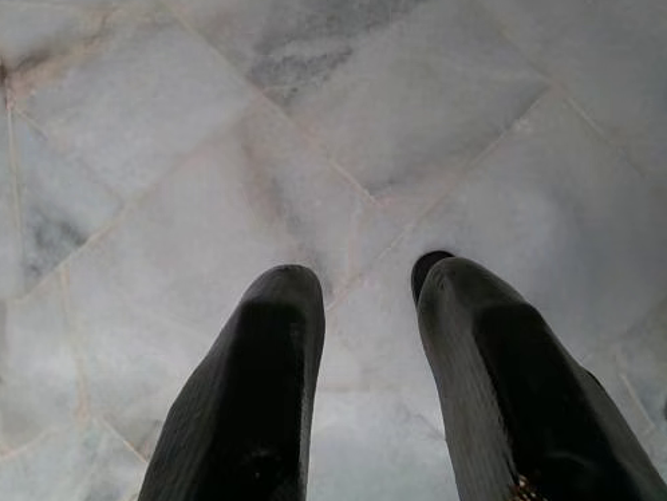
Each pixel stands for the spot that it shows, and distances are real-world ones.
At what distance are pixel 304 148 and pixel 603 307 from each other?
0.411 metres

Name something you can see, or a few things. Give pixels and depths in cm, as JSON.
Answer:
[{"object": "pale marble floor", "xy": [139, 87], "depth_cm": 71.1}]

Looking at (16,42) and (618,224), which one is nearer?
(618,224)

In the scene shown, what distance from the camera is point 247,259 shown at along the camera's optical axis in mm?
692

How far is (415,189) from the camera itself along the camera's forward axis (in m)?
0.664

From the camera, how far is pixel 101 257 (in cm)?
72.0

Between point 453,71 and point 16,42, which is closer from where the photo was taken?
point 453,71

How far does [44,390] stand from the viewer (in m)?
0.733

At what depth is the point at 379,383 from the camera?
2.197ft

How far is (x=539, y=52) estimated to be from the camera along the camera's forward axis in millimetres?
647

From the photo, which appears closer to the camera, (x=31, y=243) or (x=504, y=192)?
(x=504, y=192)

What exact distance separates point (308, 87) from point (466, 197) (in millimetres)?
242

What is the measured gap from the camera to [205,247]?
2.295 feet

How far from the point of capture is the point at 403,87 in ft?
2.187

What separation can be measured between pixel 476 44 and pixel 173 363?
0.559m

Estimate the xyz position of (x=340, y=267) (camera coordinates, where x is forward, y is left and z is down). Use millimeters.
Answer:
(676, -9, 21)

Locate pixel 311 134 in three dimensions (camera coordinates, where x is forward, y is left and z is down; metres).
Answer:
(0.681, 0.028, -0.146)

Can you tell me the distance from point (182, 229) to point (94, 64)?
25.8 centimetres
